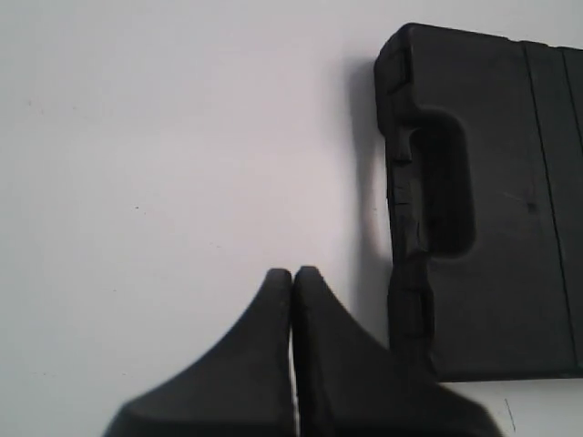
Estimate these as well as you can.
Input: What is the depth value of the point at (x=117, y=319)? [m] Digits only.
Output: 0.306
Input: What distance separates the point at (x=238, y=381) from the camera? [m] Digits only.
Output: 0.064
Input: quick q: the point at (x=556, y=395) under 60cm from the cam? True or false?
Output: True.
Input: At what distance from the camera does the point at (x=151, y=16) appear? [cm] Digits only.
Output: 37.3
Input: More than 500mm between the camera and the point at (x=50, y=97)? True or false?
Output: False.
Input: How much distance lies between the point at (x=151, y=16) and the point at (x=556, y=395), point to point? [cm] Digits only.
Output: 45.0
